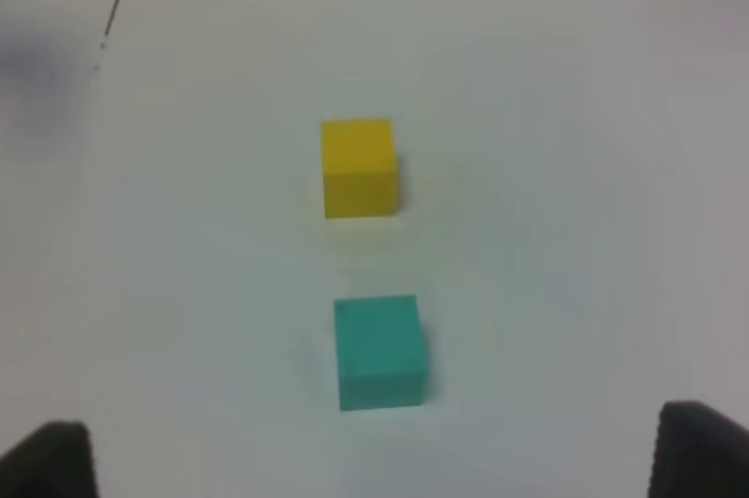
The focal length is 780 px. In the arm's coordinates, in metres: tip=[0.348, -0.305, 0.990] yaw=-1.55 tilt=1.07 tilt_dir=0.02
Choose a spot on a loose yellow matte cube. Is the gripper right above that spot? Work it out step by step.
Loose yellow matte cube: pixel (357, 168)
Spot straight below the gripper: below the picture
Offset right in the picture ≈ 0.016 m
Offset up in the picture ≈ 0.239 m
Picture right, in the arm's axes = (cos(yaw), sin(yaw)) = (cos(-1.55), sin(-1.55)) = (0.021, -1.000)
Picture up, in the arm's axes = (-sin(yaw), cos(yaw)) = (1.000, 0.021)
Move = offset right × picture right + offset up × picture up = 0.016 × (0.021, -1.000) + 0.239 × (1.000, 0.021) = (0.239, -0.011) m
New position = tip + move = (0.348, -0.305) + (0.239, -0.011) = (0.587, -0.316) m
Distance to move = √(0.239² + (-0.011)²) = 0.239 m
Lined up (within 0.02 m)? 0.239 ≥ 0.02, so no
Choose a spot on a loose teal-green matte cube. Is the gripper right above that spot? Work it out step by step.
Loose teal-green matte cube: pixel (379, 352)
Spot straight below the gripper: below the picture
Offset right in the picture ≈ 0.023 m
Offset up in the picture ≈ 0.131 m
Picture right, in the arm's axes = (cos(yaw), sin(yaw)) = (cos(-1.55), sin(-1.55)) = (0.021, -1.000)
Picture up, in the arm's axes = (-sin(yaw), cos(yaw)) = (1.000, 0.021)
Move = offset right × picture right + offset up × picture up = 0.023 × (0.021, -1.000) + 0.131 × (1.000, 0.021) = (0.131, -0.020) m
New position = tip + move = (0.348, -0.305) + (0.131, -0.020) = (0.479, -0.325) m
Distance to move = √(0.131² + (-0.020)²) = 0.133 m
Lined up (within 0.02 m)? 0.133 ≥ 0.02, so no
